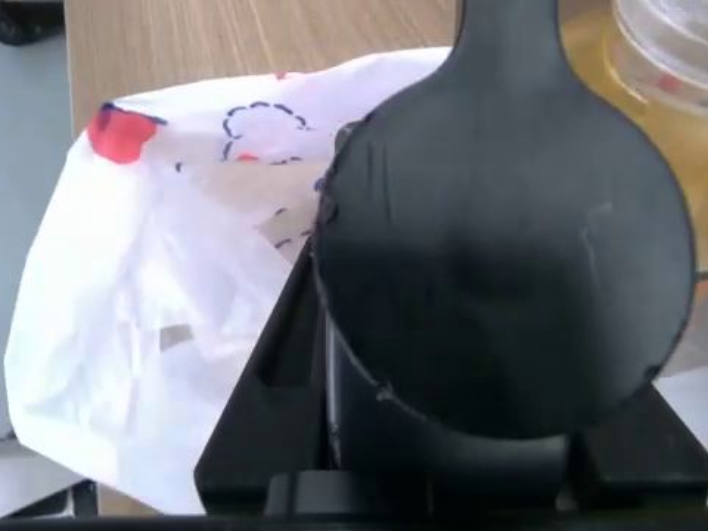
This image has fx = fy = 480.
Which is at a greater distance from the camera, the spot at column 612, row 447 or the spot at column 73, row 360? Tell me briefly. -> The spot at column 73, row 360, by depth.
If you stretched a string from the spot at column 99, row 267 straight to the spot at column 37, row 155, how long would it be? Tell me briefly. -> Around 53.3 in.
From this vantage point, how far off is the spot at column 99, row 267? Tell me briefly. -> The camera is 6.1 in from the spot at column 99, row 267.
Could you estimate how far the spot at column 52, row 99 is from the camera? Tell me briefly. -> Roughly 53.2 in.
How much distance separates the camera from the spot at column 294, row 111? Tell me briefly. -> Estimated at 6.6 in.
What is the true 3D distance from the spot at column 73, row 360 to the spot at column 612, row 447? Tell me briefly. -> I get 5.5 in.
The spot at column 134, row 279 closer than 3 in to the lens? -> No.
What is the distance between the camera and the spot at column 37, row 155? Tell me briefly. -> 49.6 in.
